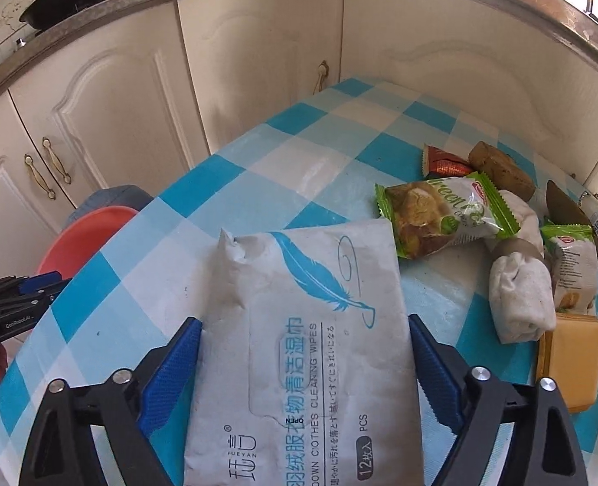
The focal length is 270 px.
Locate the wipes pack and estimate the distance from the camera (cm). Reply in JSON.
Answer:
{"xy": [303, 351], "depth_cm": 9.5}

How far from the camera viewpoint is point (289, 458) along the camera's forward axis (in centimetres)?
7.0

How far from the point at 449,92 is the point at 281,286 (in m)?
0.338

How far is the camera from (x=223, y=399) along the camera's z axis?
85 mm

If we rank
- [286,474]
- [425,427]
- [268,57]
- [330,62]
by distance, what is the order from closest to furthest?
[286,474], [425,427], [330,62], [268,57]

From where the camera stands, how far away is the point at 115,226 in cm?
29.2

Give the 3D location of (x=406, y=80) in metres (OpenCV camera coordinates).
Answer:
(0.146, -0.224, 0.297)

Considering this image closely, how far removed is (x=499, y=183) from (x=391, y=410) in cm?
15.6

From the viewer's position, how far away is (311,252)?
0.123 metres

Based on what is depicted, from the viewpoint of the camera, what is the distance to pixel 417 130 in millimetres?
225

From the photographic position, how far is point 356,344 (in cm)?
9.7

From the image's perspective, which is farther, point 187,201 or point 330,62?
point 330,62

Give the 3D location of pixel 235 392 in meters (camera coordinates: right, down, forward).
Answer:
(-0.024, 0.055, 0.087)

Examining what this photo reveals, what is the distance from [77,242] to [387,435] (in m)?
0.397

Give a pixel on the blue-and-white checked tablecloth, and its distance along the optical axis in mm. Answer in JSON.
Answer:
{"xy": [259, 164], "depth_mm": 188}

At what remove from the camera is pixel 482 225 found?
0.388 feet

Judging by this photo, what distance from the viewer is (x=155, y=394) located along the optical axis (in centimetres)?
6.4

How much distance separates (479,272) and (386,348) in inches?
3.38

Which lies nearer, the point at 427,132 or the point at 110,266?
the point at 110,266
